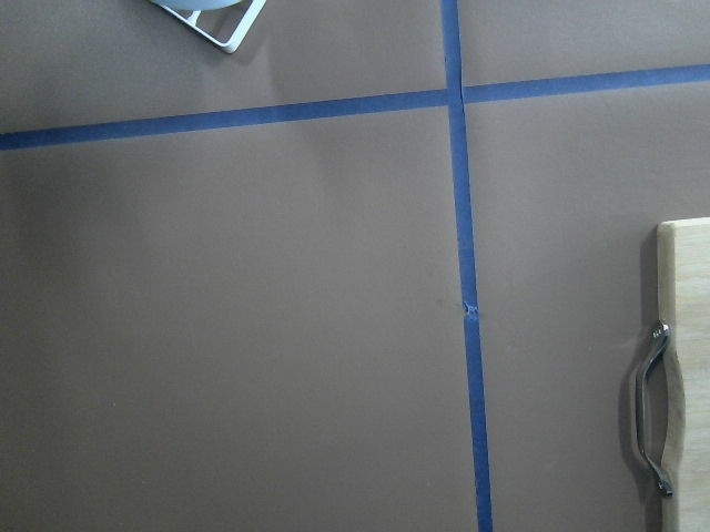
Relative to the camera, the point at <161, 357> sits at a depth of 33 cm.
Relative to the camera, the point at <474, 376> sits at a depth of 33 cm.
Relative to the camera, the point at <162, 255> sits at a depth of 32 cm.
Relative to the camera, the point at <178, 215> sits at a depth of 32 cm.
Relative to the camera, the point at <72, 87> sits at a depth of 31 cm.
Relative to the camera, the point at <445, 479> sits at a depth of 34 cm.
